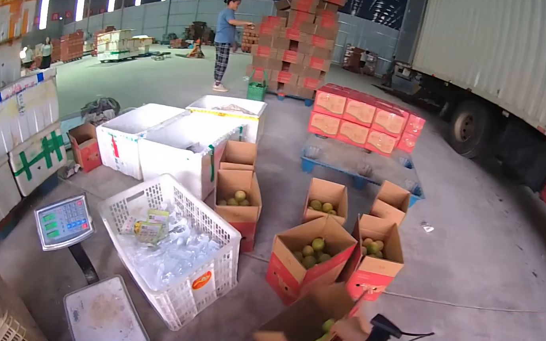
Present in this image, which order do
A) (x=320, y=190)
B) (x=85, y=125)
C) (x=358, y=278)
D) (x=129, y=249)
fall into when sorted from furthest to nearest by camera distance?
(x=85, y=125) > (x=320, y=190) > (x=358, y=278) > (x=129, y=249)

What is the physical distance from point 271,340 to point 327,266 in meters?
0.32

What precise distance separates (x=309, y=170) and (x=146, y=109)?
1.29 m

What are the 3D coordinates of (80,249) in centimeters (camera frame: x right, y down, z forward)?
(-76.6, 28.6, 70.1)

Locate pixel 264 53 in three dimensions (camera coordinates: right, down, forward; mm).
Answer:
(-118, -1530, 2930)

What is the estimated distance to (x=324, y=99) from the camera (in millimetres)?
1918

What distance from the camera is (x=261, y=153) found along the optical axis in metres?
1.96

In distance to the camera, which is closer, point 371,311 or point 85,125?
point 371,311

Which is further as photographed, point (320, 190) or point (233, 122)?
point (233, 122)

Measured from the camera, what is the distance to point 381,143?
1879 mm

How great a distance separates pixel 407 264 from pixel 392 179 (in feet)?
2.49

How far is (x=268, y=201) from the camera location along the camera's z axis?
4.644 ft

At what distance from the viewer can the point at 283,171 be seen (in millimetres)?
1749

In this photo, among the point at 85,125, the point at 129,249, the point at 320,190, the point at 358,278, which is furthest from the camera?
the point at 85,125

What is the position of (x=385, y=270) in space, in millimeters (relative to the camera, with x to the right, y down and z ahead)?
(419, 366, 789)

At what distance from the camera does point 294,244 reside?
876 mm

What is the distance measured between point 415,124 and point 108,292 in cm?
258.3

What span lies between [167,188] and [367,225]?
92.9cm

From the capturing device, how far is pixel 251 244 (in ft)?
3.41

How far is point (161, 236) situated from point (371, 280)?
86.7 centimetres

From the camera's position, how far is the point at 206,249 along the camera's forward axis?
81.4 centimetres

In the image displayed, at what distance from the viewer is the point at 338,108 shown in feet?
6.28
